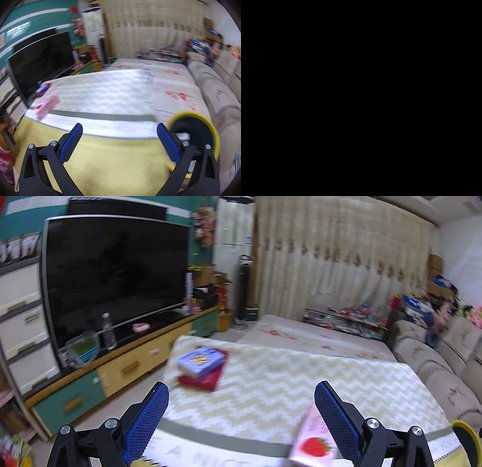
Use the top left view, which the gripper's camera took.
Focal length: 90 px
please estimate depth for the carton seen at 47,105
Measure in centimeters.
27.4
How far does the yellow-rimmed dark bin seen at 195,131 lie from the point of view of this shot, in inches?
10.2
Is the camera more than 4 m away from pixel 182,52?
No.
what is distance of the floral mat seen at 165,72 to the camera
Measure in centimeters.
154.1
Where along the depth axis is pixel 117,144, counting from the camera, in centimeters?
18.2
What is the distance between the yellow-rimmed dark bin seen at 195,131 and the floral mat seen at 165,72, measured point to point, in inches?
60.1
